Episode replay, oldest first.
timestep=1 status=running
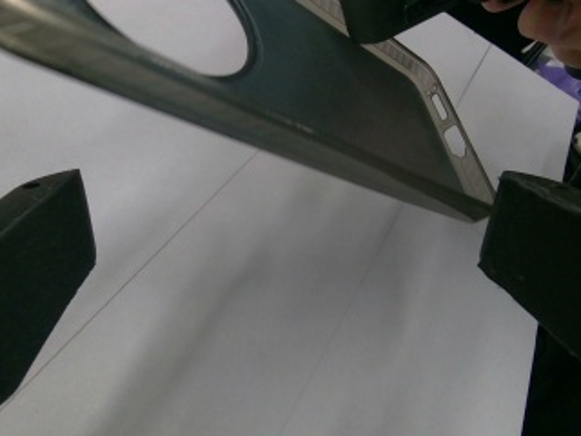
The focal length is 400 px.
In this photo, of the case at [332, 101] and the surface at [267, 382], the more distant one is the surface at [267, 382].
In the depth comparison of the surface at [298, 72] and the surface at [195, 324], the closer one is the surface at [298, 72].
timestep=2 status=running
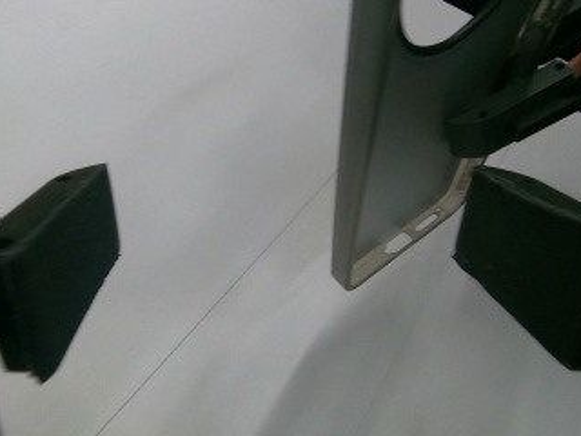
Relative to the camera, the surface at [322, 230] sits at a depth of 25.0 centimeters.
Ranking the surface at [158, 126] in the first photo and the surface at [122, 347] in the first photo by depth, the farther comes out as the surface at [158, 126] in the first photo.
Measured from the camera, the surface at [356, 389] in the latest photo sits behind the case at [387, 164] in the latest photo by 5.7 centimeters.
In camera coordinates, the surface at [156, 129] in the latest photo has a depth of 26.3 centimeters.
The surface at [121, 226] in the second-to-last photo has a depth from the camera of 18.3 centimeters.
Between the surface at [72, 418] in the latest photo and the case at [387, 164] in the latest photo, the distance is 17.1 centimeters.
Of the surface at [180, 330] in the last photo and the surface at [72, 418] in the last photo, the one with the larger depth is the surface at [180, 330] in the last photo.
